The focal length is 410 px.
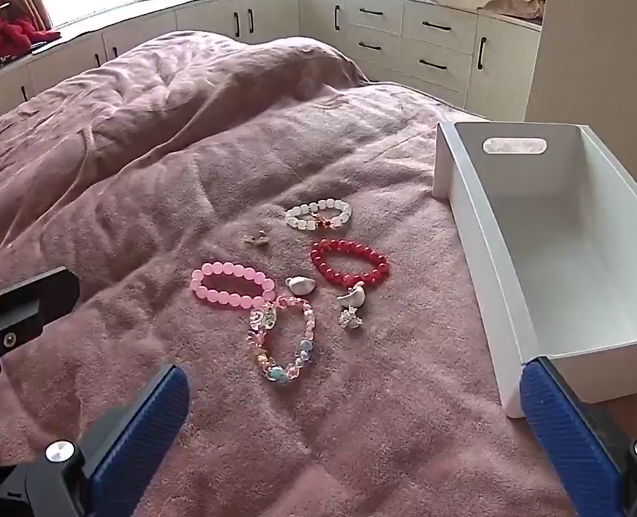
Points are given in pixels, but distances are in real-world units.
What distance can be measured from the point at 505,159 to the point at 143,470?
45.6 centimetres

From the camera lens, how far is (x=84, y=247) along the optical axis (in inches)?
16.40

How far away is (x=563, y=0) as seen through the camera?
28.12 inches

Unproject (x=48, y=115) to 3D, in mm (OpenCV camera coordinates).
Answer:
(-674, -339, 803)

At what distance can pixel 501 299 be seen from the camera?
0.263 m

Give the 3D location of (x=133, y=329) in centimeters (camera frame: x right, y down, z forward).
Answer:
(-17.6, 6.7, 35.7)

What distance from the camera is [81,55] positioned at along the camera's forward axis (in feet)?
4.417

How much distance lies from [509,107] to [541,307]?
126.1cm

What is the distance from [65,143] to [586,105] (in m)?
1.145

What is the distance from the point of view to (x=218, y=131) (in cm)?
59.7

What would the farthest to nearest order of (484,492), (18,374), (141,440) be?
(18,374), (484,492), (141,440)

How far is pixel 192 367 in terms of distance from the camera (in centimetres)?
32.7

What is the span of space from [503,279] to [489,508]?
158 mm

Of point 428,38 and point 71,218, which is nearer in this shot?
point 71,218

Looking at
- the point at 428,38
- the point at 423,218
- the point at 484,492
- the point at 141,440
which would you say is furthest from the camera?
the point at 428,38

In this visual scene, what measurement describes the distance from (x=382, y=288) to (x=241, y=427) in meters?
0.181

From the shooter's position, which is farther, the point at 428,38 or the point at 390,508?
the point at 428,38

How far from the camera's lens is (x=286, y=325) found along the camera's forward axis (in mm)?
360

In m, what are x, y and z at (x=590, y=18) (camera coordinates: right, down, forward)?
(0.635, -0.575, 0.685)

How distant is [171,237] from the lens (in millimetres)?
442

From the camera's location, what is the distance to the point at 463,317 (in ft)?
1.122

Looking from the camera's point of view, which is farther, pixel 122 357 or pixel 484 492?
pixel 122 357

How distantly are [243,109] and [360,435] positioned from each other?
52.7 centimetres
